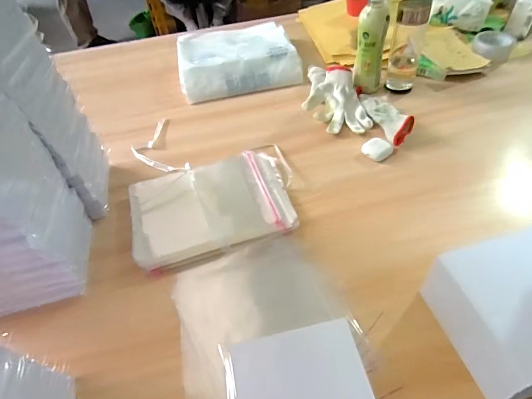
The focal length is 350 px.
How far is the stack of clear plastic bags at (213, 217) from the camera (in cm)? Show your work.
Edge pixels: (131, 235), (287, 191)
Physical size ≈ 27.8 cm
Size in the image = √((287 − 131)² + (235 − 191)²) = 162 px
Distance = focal length × physical size ÷ size in the image = 350 × 27.8 ÷ 162 = 60.1 cm
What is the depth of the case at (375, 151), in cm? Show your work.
Edge pixels: (366, 141), (389, 156)
Physical size ≈ 5.3 cm
Size in the image = √((389 − 366)² + (156 − 141)²) = 27 px
Distance = focal length × physical size ÷ size in the image = 350 × 5.3 ÷ 27 = 68.7 cm
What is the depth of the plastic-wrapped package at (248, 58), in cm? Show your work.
Edge pixels: (178, 72), (296, 50)
Physical size ≈ 33.3 cm
Size in the image = √((296 − 178)² + (72 − 50)²) = 120 px
Distance = focal length × physical size ÷ size in the image = 350 × 33.3 ÷ 120 = 97.1 cm
